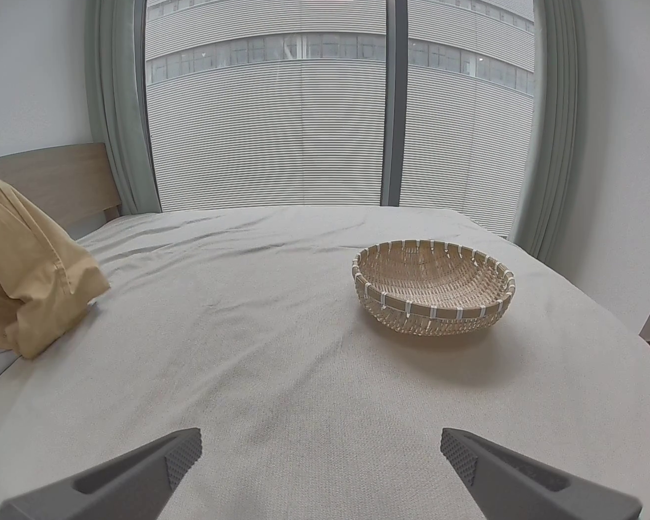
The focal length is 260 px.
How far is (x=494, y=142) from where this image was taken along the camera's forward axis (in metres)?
1.285

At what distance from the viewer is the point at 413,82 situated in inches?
47.37

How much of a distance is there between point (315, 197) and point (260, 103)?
0.616m

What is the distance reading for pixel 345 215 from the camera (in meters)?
1.124

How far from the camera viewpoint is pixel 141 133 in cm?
119.6

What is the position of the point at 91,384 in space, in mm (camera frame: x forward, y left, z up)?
(256, 336, -163)

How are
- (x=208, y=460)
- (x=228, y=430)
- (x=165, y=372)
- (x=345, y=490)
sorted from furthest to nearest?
(x=165, y=372) → (x=228, y=430) → (x=208, y=460) → (x=345, y=490)

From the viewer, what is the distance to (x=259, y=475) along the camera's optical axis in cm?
17.4

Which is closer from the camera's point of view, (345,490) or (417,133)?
(345,490)

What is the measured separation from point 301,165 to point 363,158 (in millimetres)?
351

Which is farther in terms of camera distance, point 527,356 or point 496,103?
point 496,103

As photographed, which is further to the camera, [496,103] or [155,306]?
[496,103]

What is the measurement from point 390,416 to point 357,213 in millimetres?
998

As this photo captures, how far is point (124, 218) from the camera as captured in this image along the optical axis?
1.274 m

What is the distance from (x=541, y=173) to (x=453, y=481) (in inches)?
65.59

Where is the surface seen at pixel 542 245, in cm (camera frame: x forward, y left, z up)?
(132.6, -134.8, 13.9)

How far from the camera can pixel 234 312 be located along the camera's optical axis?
426 mm

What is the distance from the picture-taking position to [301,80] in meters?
1.283

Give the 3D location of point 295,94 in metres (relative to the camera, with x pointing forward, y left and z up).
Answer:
(1.309, 0.155, 0.910)

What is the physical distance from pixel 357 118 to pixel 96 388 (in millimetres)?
1548

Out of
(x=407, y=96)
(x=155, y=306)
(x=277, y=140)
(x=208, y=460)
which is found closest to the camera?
(x=208, y=460)

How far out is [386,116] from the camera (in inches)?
52.33

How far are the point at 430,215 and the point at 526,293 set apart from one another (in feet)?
2.465
